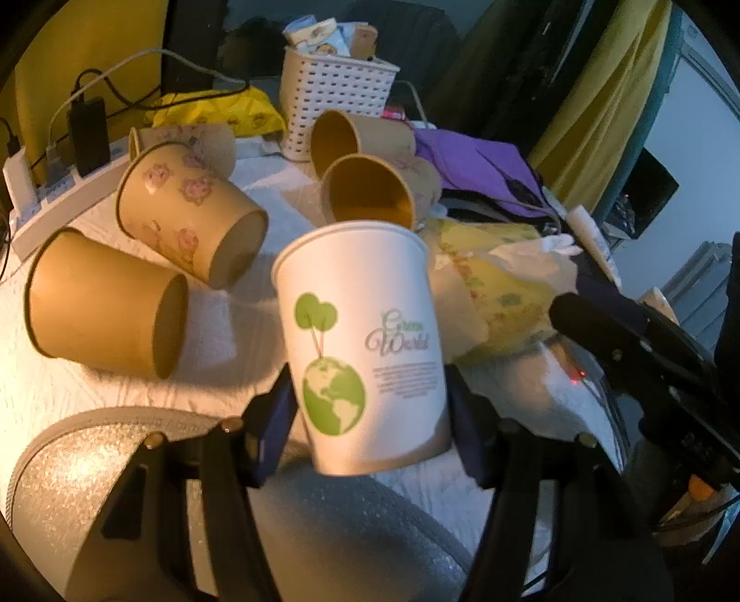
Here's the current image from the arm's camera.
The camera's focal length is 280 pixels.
1. The white paper cup near (x=366, y=343) — how wide is it in reality? [millimeters] Answer in a sentence.
For the white paper cup near (x=366, y=343), the width is 57 mm.
